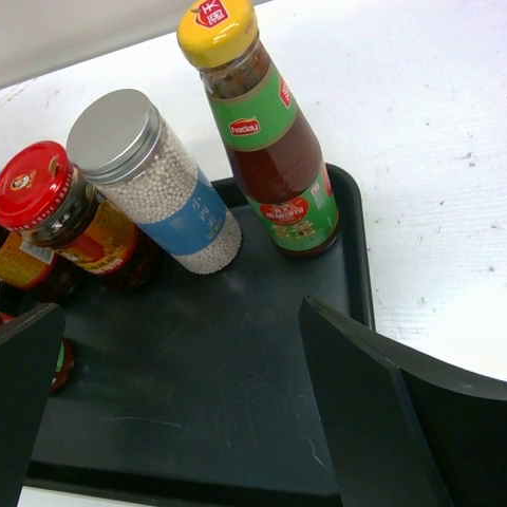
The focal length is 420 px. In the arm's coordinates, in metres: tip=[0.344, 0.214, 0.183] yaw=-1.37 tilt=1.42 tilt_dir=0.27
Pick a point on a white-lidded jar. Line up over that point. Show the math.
White-lidded jar: at (123, 145)
Where the gripper would land: (293, 395)
Offset right in the picture ≈ -0.037 m
Offset up in the picture ≈ 0.103 m
Picture right, in the arm's axes = (cos(yaw), sin(yaw)) = (cos(-1.37), sin(-1.37)) = (0.199, -0.980)
Picture up, in the arm's axes = (-sin(yaw), cos(yaw)) = (0.980, 0.199)
Move = offset right × picture right + offset up × picture up = -0.037 × (0.199, -0.980) + 0.103 × (0.980, 0.199) = (0.094, 0.057) m
Target = tip + move = (0.344, 0.214) + (0.094, 0.057) = (0.438, 0.271) m
Distance to move = √(0.094² + 0.057²) = 0.110 m
Lined up before the move (within 0.02 m)? 0.110 ≥ 0.02, so no
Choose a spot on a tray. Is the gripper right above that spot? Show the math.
Tray: at (186, 407)
Where the gripper would land: (293, 395)
Offset right in the picture ≈ -0.079 m
Offset up in the picture ≈ -0.001 m
Picture right, in the arm's axes = (cos(yaw), sin(yaw)) = (cos(-1.37), sin(-1.37)) = (0.199, -0.980)
Picture up, in the arm's axes = (-sin(yaw), cos(yaw)) = (0.980, 0.199)
Move = offset right × picture right + offset up × picture up = -0.079 × (0.199, -0.980) + (-0.001) × (0.980, 0.199) = (-0.017, 0.077) m
Target = tip + move = (0.344, 0.214) + (-0.017, 0.077) = (0.327, 0.291) m
Distance to move = √((-0.017)² + 0.077²) = 0.079 m
Lined up (within 0.02 m)? 0.079 ≥ 0.02, so no
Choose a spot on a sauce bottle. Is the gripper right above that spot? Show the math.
Sauce bottle: at (273, 148)
Where the gripper would land: (293, 395)
Offset right in the picture ≈ 0.034 m (as if seen from straight overhead; perspective puts the point's pixel left of the landing spot)
Offset up in the picture ≈ 0.094 m
Picture right, in the arm's axes = (cos(yaw), sin(yaw)) = (cos(-1.37), sin(-1.37)) = (0.199, -0.980)
Picture up, in the arm's axes = (-sin(yaw), cos(yaw)) = (0.980, 0.199)
Move = offset right × picture right + offset up × picture up = 0.034 × (0.199, -0.980) + 0.094 × (0.980, 0.199) = (0.099, -0.015) m
Target = tip + move = (0.344, 0.214) + (0.099, -0.015) = (0.443, 0.199) m
Distance to move = √(0.099² + (-0.015)²) = 0.100 m
Lined up (within 0.02 m)? 0.100 ≥ 0.02, so no
